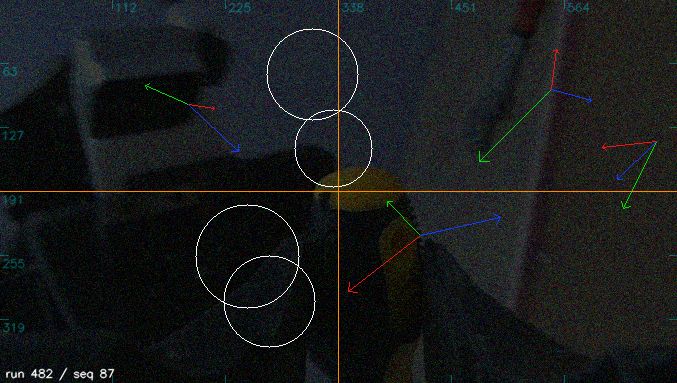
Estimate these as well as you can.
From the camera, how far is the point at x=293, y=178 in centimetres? 26.0
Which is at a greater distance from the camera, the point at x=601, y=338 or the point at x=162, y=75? point at x=601, y=338
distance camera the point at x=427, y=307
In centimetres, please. 12.3
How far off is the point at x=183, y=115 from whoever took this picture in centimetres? 24.2
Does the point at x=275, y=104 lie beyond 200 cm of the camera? No
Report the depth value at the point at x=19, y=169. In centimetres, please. 29.1
